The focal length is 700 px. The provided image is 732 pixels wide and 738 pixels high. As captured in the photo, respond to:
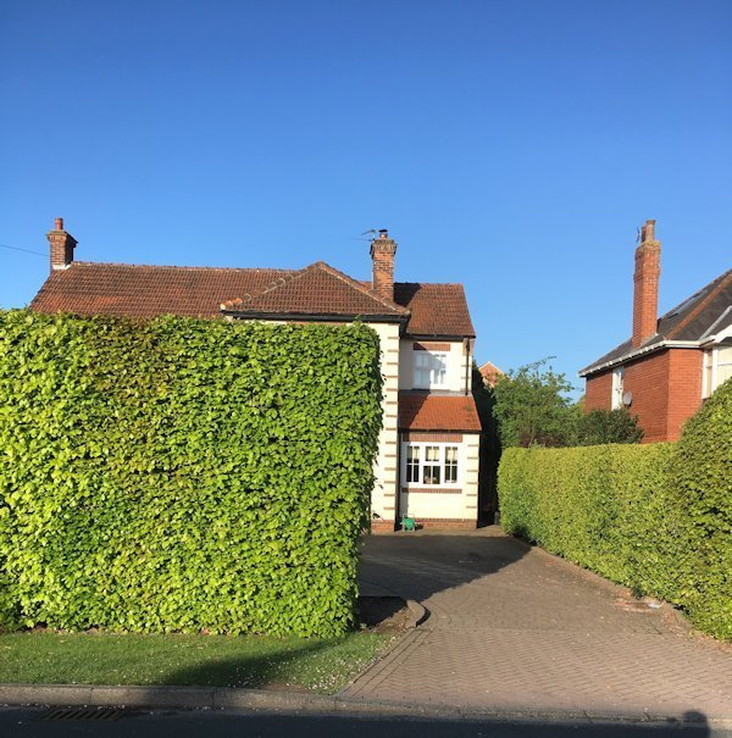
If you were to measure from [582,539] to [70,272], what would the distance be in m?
18.9

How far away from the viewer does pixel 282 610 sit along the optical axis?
8.08 metres

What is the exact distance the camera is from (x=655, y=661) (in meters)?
7.53

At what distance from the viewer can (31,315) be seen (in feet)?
26.8

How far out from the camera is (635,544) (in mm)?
10859

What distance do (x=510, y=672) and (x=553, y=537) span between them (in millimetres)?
9562

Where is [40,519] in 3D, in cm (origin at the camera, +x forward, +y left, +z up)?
(791, 366, -169)

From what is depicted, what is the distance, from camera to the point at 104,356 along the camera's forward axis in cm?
814

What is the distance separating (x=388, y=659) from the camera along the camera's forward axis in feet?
24.0

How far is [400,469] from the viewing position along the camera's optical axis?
2245cm

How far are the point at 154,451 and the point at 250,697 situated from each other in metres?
3.12

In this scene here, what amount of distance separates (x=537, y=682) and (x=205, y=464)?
4190mm

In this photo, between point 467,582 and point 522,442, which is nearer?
point 467,582

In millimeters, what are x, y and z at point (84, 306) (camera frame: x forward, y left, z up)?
(22375, 8955, 1981)

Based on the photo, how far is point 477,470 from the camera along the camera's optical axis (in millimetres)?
22469

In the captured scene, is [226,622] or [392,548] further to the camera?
[392,548]

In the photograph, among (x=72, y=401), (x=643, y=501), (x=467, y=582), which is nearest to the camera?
(x=72, y=401)

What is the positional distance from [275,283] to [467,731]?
657 inches

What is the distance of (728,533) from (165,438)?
6.65 metres

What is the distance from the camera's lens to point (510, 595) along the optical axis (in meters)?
11.5

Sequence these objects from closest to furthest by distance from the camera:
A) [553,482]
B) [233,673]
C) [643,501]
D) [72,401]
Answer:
[233,673]
[72,401]
[643,501]
[553,482]

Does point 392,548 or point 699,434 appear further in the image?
point 392,548

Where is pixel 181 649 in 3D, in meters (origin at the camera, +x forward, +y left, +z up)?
(7.35, 1.93, -2.93)
